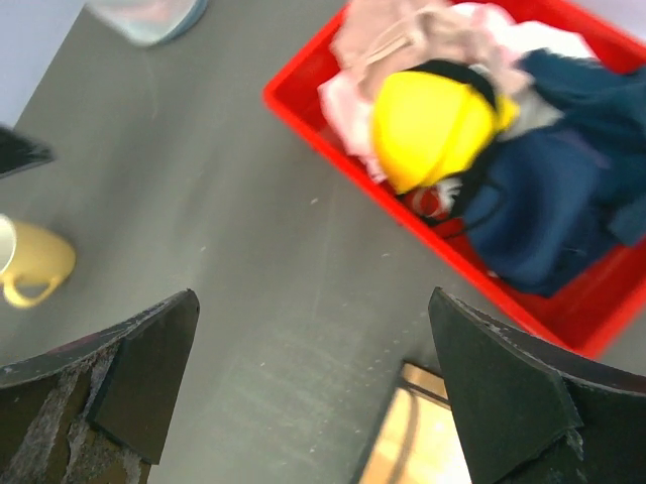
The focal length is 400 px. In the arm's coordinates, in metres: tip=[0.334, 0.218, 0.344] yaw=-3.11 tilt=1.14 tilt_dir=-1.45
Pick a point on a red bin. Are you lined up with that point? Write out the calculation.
Red bin: at (586, 315)
Spot straight below the gripper: (370, 334)
Offset right in the picture ≈ 0.219 m
Offset up in the picture ≈ 0.016 m
Picture right, in the arm's axes = (cos(yaw), sin(yaw)) = (cos(-3.11), sin(-3.11)) = (-1.000, -0.032)
Picture up, in the arm's axes = (-sin(yaw), cos(yaw)) = (0.032, -1.000)
Move = offset right · picture right + offset up · picture up = 0.219 · (-1.000, -0.032) + 0.016 · (0.032, -1.000) = (-0.218, -0.023) m
New position = tip + move = (0.334, 0.218) + (-0.218, -0.023) = (0.116, 0.195) m
Distance to move = √((-0.218)² + (-0.023)²) = 0.219 m
Lined up (within 0.02 m)? 0.219 ≥ 0.02, so no
